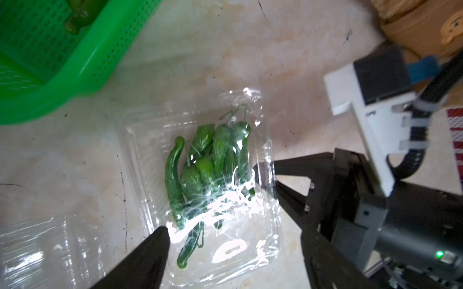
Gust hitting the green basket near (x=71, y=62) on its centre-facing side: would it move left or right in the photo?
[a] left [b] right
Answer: a
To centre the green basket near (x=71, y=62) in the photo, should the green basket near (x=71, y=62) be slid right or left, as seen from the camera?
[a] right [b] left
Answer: a
